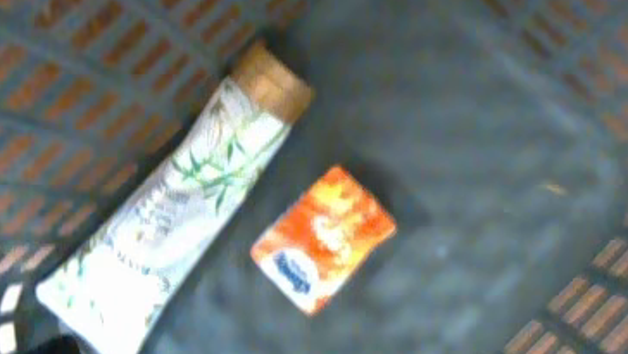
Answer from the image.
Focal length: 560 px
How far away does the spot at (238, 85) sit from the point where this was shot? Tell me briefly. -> About 0.320 metres from the camera.
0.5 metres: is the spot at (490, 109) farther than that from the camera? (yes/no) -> no
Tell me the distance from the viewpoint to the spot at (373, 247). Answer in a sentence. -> The camera is 0.348 metres from the spot at (373, 247).
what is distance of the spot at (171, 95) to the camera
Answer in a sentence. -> I'd say 0.314 metres.
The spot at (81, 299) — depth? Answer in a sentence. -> The spot at (81, 299) sits about 0.353 metres away.
